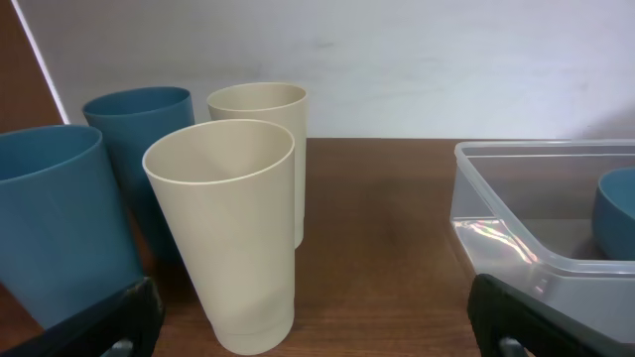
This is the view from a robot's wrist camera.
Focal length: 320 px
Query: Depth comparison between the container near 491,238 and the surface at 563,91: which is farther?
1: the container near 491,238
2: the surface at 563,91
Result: 2: the surface at 563,91
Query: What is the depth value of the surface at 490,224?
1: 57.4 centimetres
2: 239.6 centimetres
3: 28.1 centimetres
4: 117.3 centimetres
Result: 3: 28.1 centimetres
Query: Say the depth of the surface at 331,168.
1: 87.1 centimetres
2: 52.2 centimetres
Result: 2: 52.2 centimetres
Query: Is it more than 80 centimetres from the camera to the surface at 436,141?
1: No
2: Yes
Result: 1: No
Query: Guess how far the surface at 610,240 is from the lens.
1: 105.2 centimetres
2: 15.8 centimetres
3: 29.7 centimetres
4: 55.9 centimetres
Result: 3: 29.7 centimetres
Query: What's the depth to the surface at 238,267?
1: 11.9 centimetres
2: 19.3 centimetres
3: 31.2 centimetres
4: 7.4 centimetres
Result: 2: 19.3 centimetres
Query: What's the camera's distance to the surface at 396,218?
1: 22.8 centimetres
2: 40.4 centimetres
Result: 2: 40.4 centimetres
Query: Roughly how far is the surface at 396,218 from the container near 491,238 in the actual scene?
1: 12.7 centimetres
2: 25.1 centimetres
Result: 1: 12.7 centimetres
